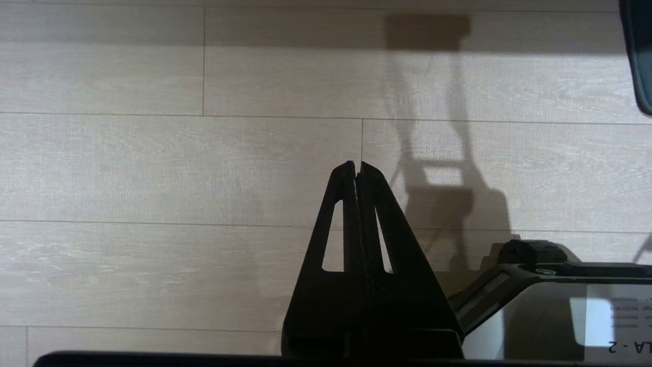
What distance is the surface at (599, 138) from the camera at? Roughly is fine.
59 cm
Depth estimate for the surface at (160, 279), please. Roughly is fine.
61 cm
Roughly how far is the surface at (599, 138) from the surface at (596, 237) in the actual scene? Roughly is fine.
18 cm
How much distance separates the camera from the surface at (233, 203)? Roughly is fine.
60 cm
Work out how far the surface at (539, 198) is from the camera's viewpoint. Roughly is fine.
60 cm
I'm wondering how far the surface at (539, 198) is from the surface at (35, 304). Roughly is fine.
95 cm
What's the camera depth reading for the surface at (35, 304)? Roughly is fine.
61 cm
